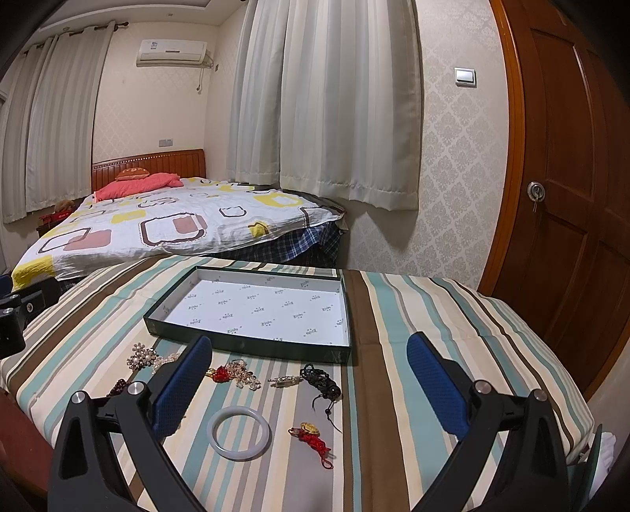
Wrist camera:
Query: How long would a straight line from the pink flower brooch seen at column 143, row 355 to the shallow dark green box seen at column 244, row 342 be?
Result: 163 mm
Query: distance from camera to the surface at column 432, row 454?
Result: 187 mm
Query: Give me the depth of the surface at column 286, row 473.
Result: 177 mm
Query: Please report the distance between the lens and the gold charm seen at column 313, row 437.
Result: 213 mm
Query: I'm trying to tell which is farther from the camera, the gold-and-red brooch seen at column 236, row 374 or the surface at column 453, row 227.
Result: The surface at column 453, row 227
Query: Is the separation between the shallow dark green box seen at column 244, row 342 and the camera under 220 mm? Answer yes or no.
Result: No
